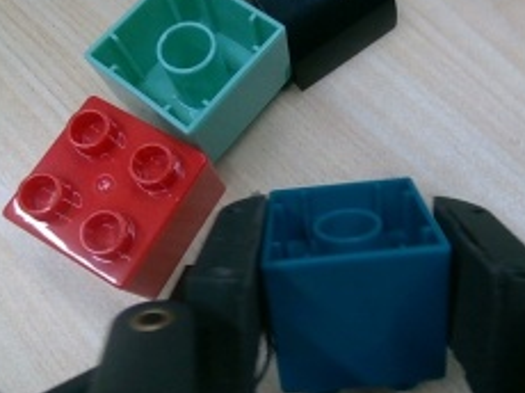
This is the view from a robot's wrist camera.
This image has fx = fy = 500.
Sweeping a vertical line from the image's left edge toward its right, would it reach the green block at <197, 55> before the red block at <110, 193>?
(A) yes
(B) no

B

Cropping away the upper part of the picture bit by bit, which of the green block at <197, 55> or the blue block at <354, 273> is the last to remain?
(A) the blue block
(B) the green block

A

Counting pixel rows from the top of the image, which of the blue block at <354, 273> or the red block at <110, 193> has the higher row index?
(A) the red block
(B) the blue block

B

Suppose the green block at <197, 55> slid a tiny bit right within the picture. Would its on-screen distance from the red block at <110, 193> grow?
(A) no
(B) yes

B

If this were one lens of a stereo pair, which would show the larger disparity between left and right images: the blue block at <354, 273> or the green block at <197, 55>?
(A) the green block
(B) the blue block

B

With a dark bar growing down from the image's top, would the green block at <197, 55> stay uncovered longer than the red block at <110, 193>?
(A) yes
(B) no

B

